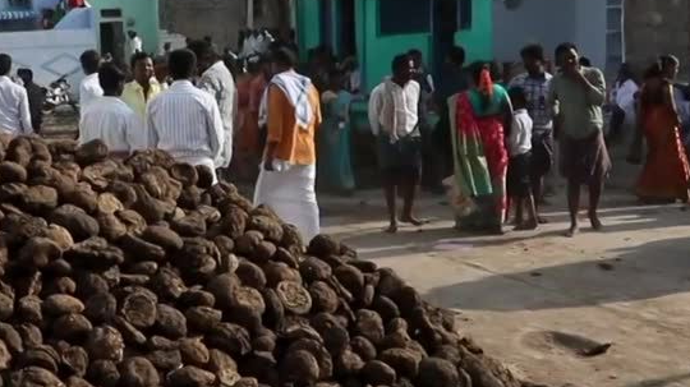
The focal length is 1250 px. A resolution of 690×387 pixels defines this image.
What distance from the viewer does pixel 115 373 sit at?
375 centimetres

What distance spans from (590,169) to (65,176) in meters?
7.07

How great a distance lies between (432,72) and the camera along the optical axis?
769 inches

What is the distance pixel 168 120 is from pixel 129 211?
3387mm

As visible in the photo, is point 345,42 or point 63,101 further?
point 63,101

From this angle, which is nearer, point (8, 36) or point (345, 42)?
point (345, 42)

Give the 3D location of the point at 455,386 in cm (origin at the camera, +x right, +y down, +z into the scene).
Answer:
(39, 68, 449)

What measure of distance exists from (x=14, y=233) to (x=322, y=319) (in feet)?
3.68

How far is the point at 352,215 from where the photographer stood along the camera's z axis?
12927 mm

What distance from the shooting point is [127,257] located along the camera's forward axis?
14.2 feet

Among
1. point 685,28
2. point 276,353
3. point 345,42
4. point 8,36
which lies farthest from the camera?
point 8,36

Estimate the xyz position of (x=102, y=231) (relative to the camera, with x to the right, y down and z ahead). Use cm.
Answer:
(-85, 13, 435)

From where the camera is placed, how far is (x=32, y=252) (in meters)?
4.01

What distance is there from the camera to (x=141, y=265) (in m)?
4.29

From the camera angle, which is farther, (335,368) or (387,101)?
(387,101)

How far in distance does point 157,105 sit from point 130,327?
164 inches

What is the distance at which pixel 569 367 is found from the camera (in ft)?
22.2

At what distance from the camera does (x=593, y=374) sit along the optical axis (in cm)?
659

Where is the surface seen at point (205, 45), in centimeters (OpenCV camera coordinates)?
(-148, -156, 1327)

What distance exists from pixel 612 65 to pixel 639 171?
2.94 metres

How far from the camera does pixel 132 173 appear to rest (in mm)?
5149

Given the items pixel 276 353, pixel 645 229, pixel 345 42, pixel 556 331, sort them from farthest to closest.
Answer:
pixel 345 42, pixel 645 229, pixel 556 331, pixel 276 353

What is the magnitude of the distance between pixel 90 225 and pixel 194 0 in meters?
25.3
